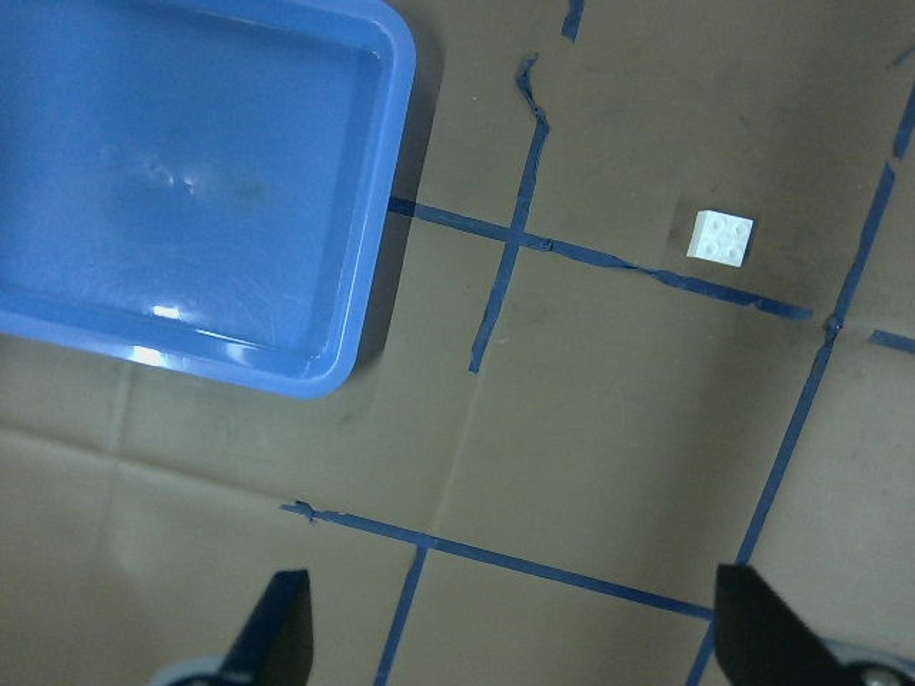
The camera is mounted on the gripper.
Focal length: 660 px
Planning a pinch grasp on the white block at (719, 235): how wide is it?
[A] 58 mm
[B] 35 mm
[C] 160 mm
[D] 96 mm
[B]
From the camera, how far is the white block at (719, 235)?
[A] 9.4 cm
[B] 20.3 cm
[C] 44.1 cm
[C]
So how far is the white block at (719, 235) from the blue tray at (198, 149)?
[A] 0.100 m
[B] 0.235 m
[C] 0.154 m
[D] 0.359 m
[D]
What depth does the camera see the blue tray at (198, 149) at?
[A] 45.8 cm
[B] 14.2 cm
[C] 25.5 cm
[A]
